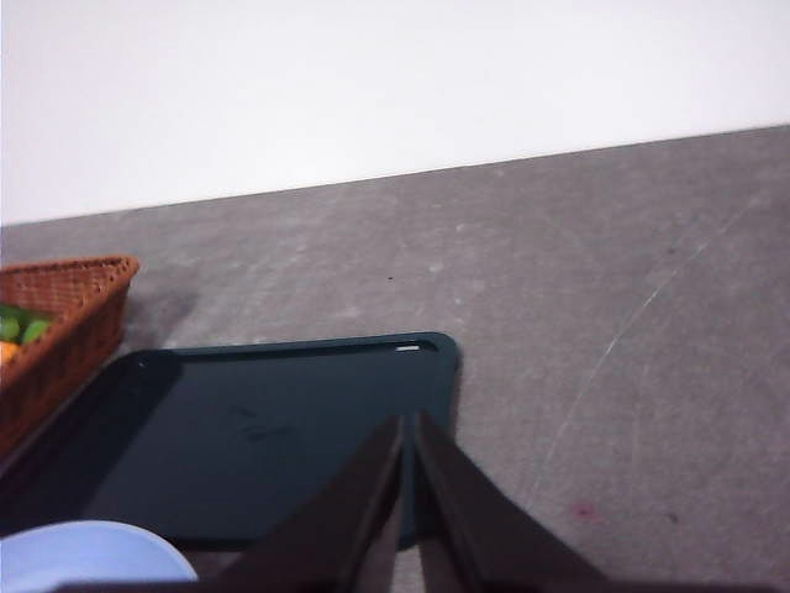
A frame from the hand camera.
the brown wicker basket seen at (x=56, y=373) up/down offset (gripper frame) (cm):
12 down
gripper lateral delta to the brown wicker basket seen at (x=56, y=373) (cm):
24 to the left
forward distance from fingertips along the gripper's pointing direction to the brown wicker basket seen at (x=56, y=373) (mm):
235
